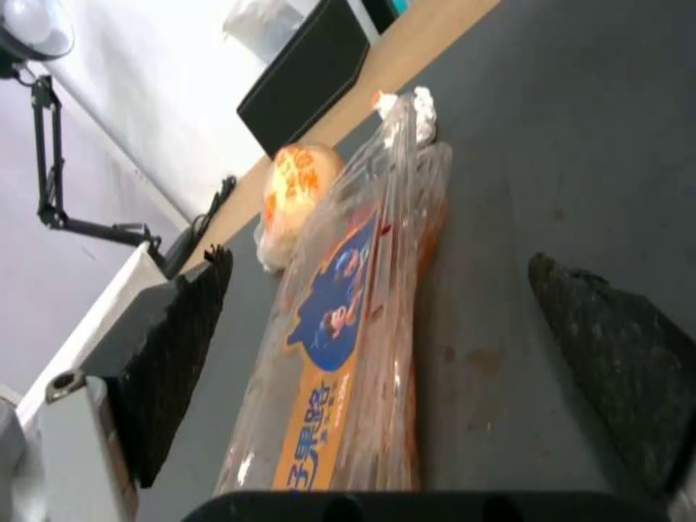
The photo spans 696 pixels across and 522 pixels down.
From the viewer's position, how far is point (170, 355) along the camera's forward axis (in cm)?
8.6

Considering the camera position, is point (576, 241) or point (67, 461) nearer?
point (67, 461)

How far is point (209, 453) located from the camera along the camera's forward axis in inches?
10.15

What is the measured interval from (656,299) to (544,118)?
0.10 m

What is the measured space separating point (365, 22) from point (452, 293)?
2.230ft

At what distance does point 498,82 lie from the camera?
242 mm

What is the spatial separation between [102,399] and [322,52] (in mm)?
511

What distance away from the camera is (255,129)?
24.17 inches

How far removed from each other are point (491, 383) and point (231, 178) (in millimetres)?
808

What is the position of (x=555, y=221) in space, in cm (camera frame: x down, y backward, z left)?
(-1.3, -15.1, -8.8)

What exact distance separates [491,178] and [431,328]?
7.5 cm

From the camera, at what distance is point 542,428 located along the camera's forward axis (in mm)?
114

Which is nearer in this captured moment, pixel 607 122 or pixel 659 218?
pixel 659 218

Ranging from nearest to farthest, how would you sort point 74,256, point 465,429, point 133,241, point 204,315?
point 204,315 → point 465,429 → point 133,241 → point 74,256

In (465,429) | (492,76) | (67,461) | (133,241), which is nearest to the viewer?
(67,461)

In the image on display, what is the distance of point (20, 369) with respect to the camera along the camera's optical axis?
81.2 cm

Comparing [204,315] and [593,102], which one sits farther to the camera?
[593,102]

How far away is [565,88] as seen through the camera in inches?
7.49

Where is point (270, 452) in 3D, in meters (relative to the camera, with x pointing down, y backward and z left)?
(0.058, -0.142, 0.032)

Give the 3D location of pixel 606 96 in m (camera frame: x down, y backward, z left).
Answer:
(-0.059, -0.167, -0.122)

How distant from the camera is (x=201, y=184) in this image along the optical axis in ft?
2.96

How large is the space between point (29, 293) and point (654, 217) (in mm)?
1151

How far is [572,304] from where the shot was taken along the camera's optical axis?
0.331 ft
